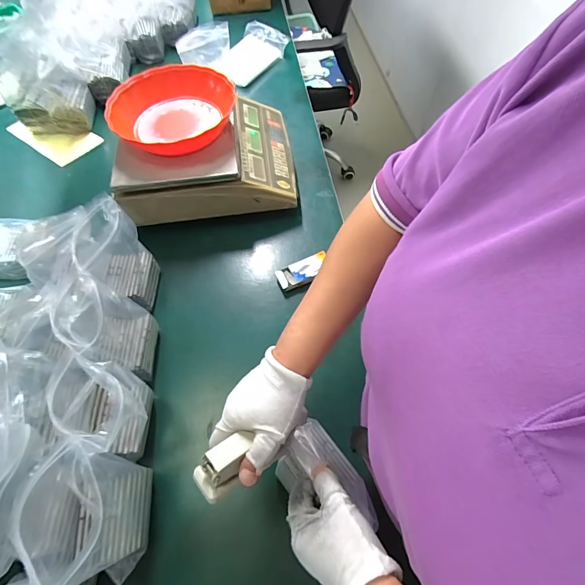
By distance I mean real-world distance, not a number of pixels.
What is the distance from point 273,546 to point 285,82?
956 mm

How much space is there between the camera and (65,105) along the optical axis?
75.4 centimetres

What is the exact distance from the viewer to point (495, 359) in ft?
0.599

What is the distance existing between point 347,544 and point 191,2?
1304 mm

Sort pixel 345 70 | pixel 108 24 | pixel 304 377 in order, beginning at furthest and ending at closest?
pixel 345 70 → pixel 108 24 → pixel 304 377

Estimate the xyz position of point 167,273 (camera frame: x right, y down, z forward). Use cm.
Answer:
(-21.5, -3.3, 61.5)

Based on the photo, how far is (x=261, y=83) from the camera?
0.880m

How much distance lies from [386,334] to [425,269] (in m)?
0.050

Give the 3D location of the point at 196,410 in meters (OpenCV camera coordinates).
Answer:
(-0.136, 0.168, 0.507)

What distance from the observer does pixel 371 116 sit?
1789mm

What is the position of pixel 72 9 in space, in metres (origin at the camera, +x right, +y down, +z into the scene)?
(-0.514, -0.661, 0.837)

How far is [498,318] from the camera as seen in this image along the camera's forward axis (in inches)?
7.26

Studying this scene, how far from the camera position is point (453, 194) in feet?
0.724

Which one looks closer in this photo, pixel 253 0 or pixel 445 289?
pixel 445 289

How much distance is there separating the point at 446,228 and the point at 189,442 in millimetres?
423

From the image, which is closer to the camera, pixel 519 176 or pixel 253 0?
pixel 519 176

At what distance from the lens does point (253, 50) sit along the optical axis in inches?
37.19

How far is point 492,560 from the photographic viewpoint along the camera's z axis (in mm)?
172

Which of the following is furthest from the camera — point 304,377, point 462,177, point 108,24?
point 108,24

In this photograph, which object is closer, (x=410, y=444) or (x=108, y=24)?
(x=410, y=444)

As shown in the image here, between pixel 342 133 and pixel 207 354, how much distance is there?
5.133ft

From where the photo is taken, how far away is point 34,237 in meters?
0.471

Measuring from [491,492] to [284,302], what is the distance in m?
0.423
